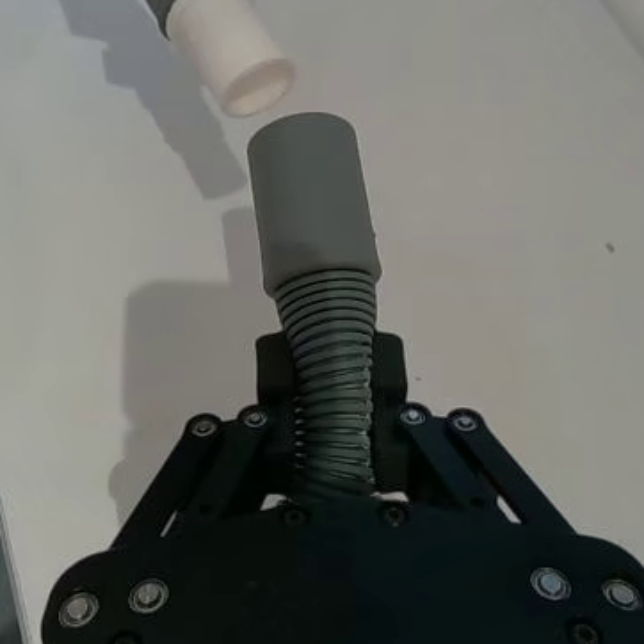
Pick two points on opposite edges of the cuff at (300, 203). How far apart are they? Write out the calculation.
True size ≈ 2.7 cm
Endpoints: (255, 211), (366, 193)
Apparent size = √((366 − 255)² + (211 − 193)²) = 112 px
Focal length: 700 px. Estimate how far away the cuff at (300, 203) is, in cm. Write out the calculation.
Distance = focal length × true size ÷ apparent size = 700 × 2.7 ÷ 112 = 16.9 cm
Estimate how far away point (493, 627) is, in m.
0.100
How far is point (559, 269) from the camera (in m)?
0.345
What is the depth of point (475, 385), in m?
0.298
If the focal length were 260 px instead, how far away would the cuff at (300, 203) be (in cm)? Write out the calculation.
Distance = focal length × true size ÷ apparent size = 260 × 2.7 ÷ 112 = 6.3 cm
